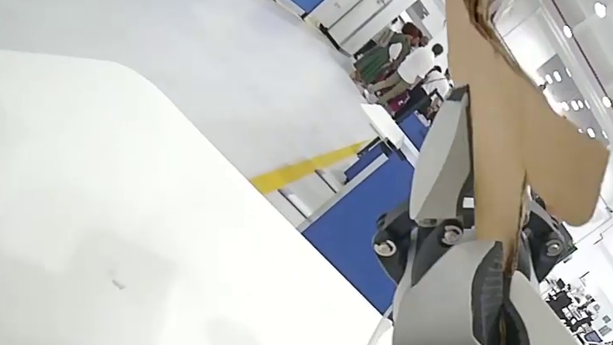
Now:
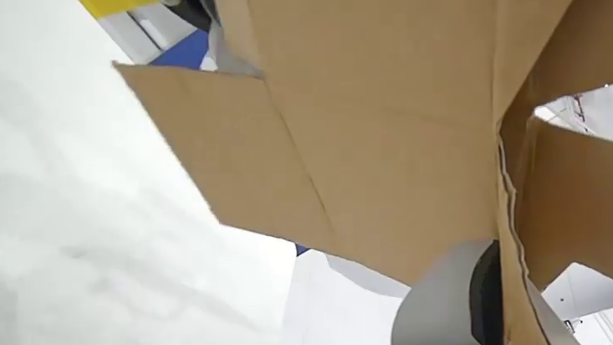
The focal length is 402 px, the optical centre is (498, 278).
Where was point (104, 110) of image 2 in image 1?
[286, 281]
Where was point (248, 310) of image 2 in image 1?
out of view
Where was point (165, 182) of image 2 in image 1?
[331, 334]
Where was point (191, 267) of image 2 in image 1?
out of view
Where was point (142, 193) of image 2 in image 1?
out of view
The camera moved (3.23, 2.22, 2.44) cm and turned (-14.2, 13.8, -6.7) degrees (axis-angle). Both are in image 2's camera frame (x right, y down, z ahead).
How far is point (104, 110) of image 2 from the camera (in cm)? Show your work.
In image 1: (286, 281)
Lens distortion: too large to triangulate
Estimated depth ≈ 36.7 cm
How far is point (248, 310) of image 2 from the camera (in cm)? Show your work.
In image 1: out of view, so can't triangulate
Estimated depth ≈ 44.0 cm
